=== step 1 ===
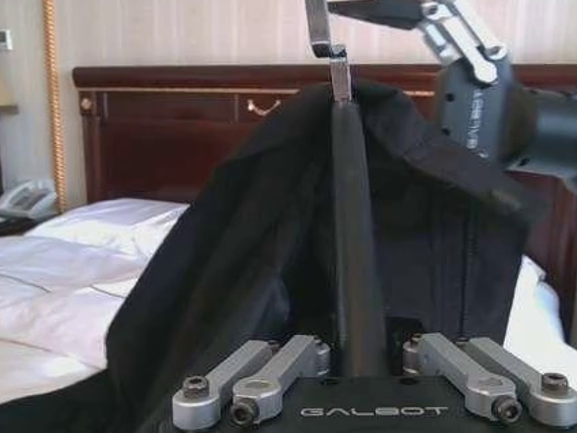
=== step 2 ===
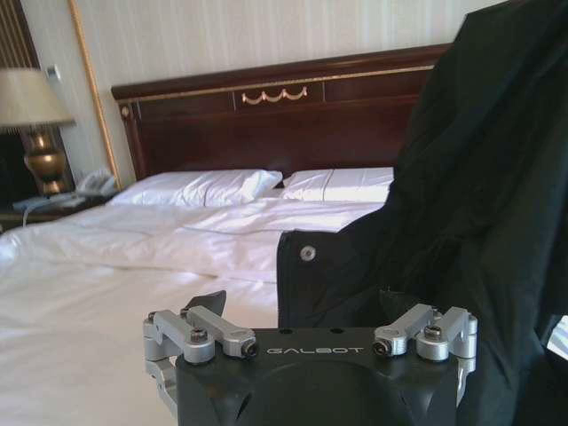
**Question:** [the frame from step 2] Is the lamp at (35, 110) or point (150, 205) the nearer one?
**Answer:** Point (150, 205) sits closer.

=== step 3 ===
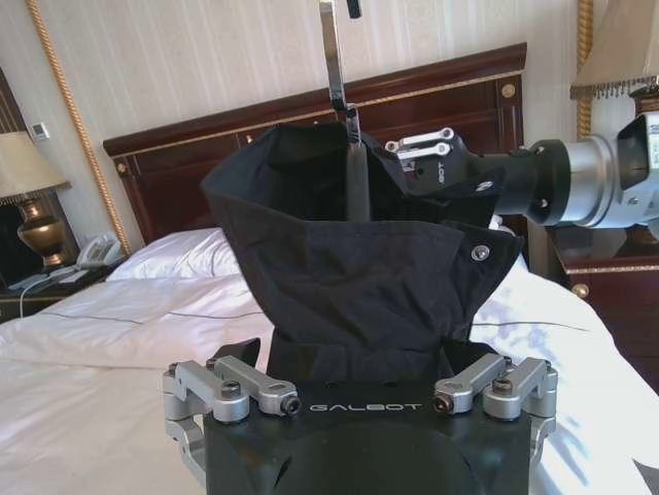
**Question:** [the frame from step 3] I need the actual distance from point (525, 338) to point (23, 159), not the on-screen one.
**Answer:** Estimated: 7.8 ft.

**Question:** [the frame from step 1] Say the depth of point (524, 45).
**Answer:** Around 5.1 ft.

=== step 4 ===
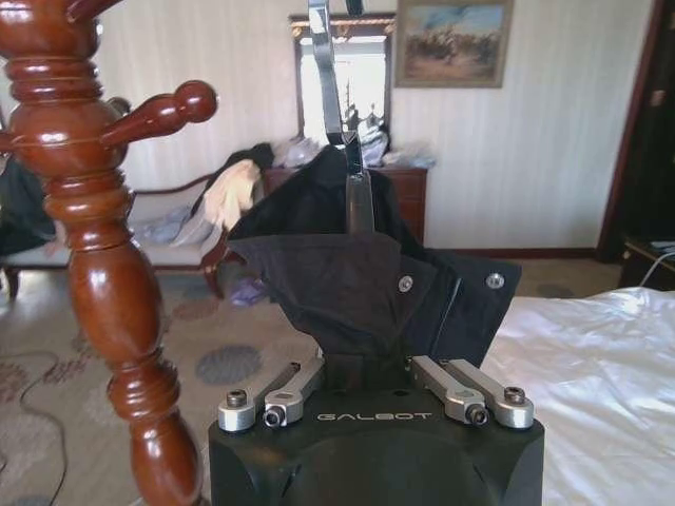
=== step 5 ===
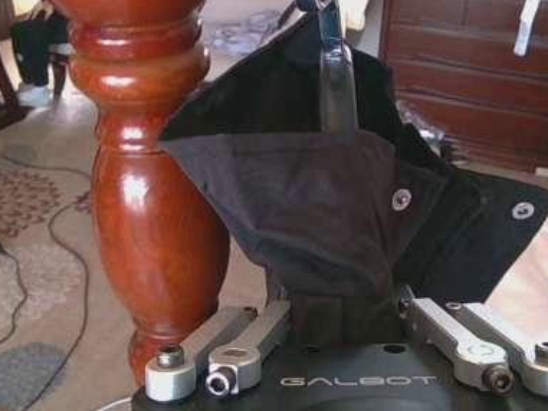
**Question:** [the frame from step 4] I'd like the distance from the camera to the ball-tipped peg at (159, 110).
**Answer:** The camera is 1.0 ft from the ball-tipped peg at (159, 110).

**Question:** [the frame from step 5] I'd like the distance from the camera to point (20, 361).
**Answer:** Estimated at 6.0 ft.

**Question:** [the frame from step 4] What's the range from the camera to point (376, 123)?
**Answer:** It's 10.6 ft away.

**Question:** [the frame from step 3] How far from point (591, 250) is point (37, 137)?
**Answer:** roughly 9.0 ft

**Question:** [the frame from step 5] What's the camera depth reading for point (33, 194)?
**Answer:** That's 8.5 ft.

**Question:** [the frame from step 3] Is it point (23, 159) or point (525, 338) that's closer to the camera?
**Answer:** Point (525, 338), it seems.

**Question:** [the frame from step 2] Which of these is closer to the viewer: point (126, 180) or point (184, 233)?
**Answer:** Point (184, 233), by the look of it.

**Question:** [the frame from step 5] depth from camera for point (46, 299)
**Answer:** I'd say 6.7 ft.

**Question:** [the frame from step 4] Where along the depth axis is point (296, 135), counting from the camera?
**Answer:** It's roughly 10.9 ft from the lens.

